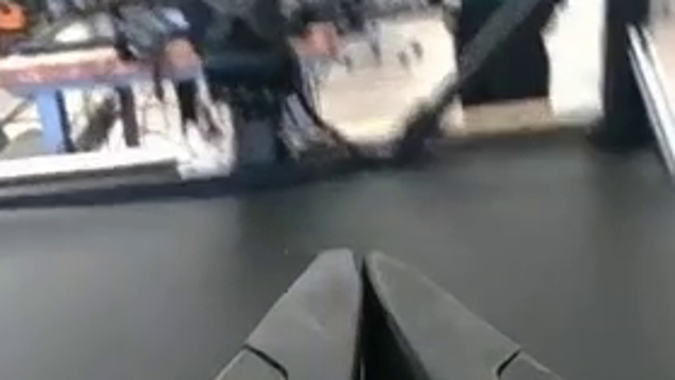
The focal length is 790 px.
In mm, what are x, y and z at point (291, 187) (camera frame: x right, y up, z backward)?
(-45, 3, -749)

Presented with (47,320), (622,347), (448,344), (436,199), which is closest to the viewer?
(448,344)

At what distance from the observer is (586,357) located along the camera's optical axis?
45.1 centimetres

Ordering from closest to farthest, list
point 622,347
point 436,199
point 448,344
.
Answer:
point 448,344 → point 622,347 → point 436,199

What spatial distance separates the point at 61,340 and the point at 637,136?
565 millimetres

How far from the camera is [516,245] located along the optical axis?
58.8 cm

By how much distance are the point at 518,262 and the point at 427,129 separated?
10.05 inches

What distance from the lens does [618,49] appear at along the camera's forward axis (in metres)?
0.765

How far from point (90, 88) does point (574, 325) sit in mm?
1581

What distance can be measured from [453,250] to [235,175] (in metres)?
0.260

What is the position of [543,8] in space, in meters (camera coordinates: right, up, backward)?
(0.197, 0.176, -0.763)

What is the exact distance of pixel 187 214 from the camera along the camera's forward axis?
0.710m

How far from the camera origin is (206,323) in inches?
20.39

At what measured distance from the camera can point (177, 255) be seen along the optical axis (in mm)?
623

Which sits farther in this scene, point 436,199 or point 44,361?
point 436,199

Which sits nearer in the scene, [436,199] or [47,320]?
[47,320]

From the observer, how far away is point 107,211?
72.7 centimetres

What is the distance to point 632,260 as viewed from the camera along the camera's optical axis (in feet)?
1.819

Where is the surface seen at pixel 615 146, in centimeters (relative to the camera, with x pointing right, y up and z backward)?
(27.2, 4.4, -78.6)

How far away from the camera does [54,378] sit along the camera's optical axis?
469mm

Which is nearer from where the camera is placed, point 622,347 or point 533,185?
point 622,347

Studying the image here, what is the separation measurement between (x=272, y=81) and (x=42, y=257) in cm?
26.6

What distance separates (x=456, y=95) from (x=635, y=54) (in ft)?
0.565
